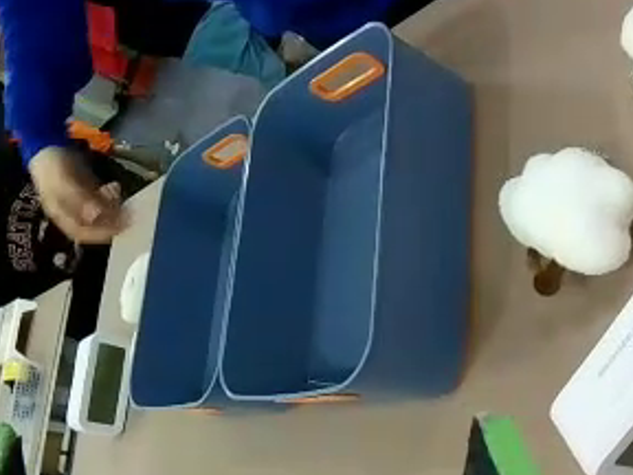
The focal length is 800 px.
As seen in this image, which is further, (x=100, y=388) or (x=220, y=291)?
(x=100, y=388)

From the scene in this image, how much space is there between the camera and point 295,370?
68.4 centimetres

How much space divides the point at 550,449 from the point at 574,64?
262mm

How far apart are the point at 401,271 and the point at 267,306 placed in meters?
0.189

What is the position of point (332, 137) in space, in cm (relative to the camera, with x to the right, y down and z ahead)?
(1.6, -9.3, 74.5)

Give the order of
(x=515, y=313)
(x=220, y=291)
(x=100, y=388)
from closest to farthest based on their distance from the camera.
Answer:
(x=515, y=313) → (x=220, y=291) → (x=100, y=388)

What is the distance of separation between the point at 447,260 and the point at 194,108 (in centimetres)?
300.3

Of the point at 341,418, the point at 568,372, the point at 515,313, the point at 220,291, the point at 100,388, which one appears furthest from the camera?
the point at 100,388

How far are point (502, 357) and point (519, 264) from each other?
0.064 metres

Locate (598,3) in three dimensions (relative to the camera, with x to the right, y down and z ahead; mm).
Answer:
(204, -164, 529)

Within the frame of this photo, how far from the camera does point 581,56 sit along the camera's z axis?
533mm

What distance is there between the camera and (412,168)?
21.70 inches

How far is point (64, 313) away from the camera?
80.56 inches

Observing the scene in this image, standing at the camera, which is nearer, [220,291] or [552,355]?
[552,355]

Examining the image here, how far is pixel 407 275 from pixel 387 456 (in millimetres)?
156

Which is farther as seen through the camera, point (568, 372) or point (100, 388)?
point (100, 388)

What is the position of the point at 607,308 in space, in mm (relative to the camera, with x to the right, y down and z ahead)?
(179, 44, 467)

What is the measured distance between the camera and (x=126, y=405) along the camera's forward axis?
3.431ft

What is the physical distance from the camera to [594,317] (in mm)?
473

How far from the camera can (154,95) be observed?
3.895 metres

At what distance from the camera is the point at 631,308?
0.376m

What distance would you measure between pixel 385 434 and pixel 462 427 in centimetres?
8.3

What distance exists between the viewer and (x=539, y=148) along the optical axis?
0.550 metres
